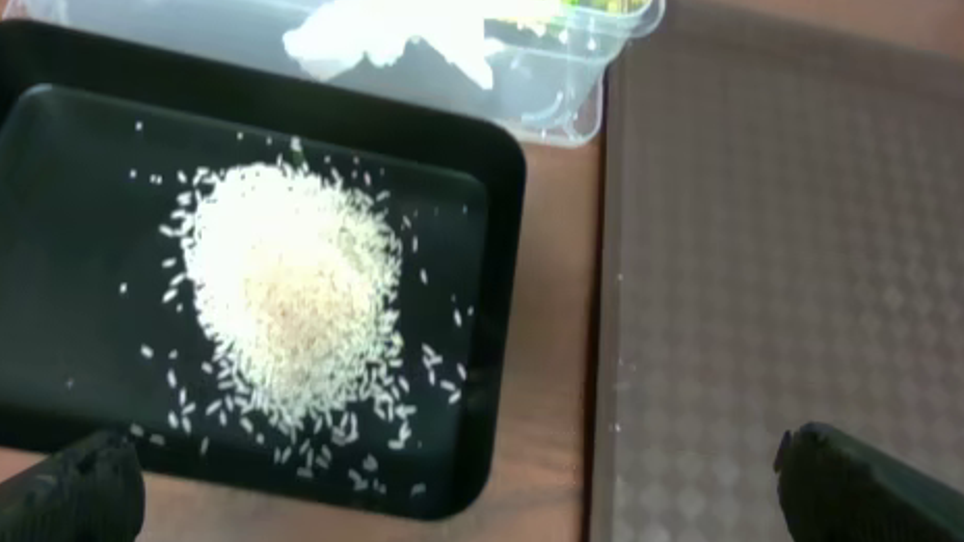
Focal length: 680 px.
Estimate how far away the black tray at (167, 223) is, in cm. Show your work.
Physical span ≈ 17.0 cm
Opposite edges: (133, 422), (196, 58)
Span in the image = √((196 − 133)² + (422 − 58)²) = 369 px
Depth = focal length × physical span / span in the image = 680 × 17.0 / 369 = 31.3 cm
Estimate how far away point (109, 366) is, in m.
0.30
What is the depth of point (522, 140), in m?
0.38
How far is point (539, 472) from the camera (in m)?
0.31
